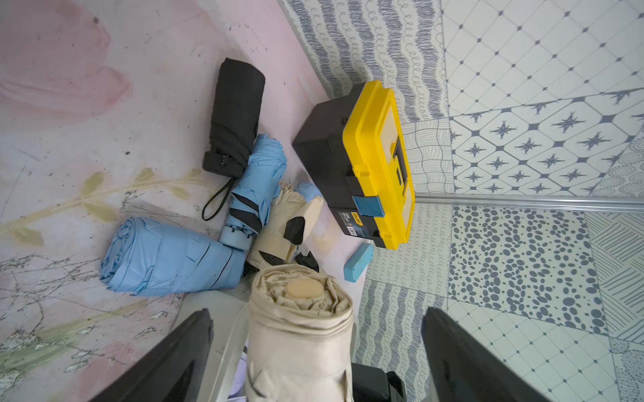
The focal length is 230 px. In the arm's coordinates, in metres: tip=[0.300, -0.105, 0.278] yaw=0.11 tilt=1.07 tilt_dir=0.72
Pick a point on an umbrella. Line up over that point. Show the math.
Umbrella: at (299, 341)
Spot straight below the gripper: (126, 259)
Error right in the image ~ 0.014 m
Error up in the image ~ -0.020 m
Image right, in the arm's axes = (cos(yaw), sin(yaw)) = (cos(0.11), sin(0.11)) = (0.994, 0.110)
Image up, in the arm's axes = (-sin(yaw), cos(yaw)) = (-0.110, 0.994)
Move = error right * image right + error up * image up = 0.014 * (0.994, 0.110) + (-0.020) * (-0.110, 0.994) = (0.016, -0.018) m
Target = tip + move = (0.300, -0.105) + (0.016, -0.018) = (0.316, -0.123) m
Length of the move = sqrt(0.016**2 + (-0.018)**2) = 0.024 m
Lined up before moving (within 0.02 m)? 0.024 >= 0.02, so no
